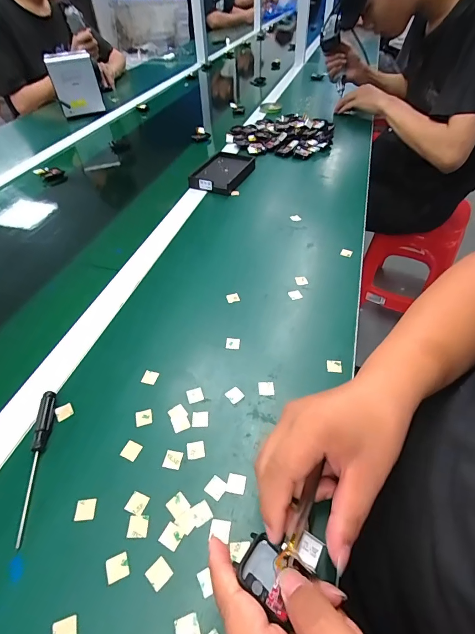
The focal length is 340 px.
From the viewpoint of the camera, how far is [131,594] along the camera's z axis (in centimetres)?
24.2

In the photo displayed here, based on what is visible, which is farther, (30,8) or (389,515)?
(30,8)

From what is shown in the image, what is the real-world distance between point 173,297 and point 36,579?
312 mm

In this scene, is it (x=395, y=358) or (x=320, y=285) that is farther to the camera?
(x=320, y=285)

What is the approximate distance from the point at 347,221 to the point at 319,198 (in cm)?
9.4

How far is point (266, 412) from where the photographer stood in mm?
337

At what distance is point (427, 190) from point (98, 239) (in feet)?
3.173

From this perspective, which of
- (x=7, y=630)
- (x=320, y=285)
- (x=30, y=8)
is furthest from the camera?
(x=30, y=8)

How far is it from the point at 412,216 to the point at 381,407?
1069 millimetres

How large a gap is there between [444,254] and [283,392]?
1.143 metres

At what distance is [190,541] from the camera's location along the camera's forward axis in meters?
0.263

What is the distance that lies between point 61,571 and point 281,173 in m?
0.710

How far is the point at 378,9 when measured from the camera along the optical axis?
773 millimetres

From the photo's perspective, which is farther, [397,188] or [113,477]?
[397,188]

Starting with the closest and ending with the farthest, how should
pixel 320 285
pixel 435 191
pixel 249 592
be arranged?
pixel 249 592, pixel 320 285, pixel 435 191

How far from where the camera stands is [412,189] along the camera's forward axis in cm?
102.9

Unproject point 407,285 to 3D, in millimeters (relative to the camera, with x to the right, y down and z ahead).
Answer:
(747, -138, 1482)

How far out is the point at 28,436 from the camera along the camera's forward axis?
1.045 feet

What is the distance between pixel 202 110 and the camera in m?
1.682

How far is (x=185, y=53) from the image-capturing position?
1.765 meters

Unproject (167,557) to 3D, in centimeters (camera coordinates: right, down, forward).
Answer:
(-5.3, 18.2, 25.6)

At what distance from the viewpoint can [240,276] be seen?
0.475 metres

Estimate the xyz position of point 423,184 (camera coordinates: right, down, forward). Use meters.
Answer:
(0.554, -0.394, 1.001)
